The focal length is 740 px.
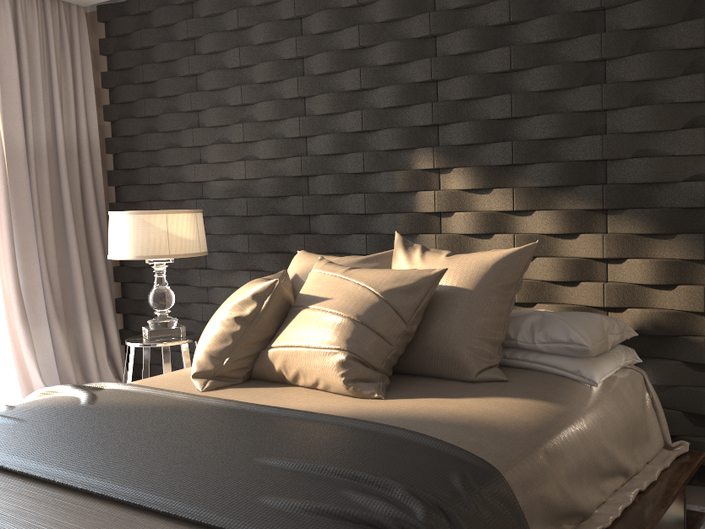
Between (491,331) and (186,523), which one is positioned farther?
(491,331)

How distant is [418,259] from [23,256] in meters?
2.67

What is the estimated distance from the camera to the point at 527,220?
3.14m

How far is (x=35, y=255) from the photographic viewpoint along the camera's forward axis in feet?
14.7

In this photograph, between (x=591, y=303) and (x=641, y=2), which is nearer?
(x=641, y=2)

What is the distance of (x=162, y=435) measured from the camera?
208 cm

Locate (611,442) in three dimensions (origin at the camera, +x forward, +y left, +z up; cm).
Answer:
(231, -83, -57)

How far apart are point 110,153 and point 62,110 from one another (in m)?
0.35

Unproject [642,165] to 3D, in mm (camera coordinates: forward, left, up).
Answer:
(2770, -1124, 387)

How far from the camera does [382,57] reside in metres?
3.51

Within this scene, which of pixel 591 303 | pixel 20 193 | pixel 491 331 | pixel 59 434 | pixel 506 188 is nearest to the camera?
pixel 59 434

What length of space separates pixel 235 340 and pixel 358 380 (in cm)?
51

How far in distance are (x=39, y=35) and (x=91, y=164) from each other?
2.55 ft

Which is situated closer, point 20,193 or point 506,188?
point 506,188

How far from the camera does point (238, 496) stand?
164 centimetres

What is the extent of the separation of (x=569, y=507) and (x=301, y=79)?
2568mm

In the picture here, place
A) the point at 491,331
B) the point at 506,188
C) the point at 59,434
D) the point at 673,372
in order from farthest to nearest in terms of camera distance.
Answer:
the point at 506,188
the point at 673,372
the point at 491,331
the point at 59,434

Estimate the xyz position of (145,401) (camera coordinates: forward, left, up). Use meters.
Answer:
(2.45, 0.64, -0.43)

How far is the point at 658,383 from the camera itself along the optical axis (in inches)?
110

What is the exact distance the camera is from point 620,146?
283 cm

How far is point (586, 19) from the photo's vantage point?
9.49 ft

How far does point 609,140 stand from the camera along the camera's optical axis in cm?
285

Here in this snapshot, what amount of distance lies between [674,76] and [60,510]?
243cm
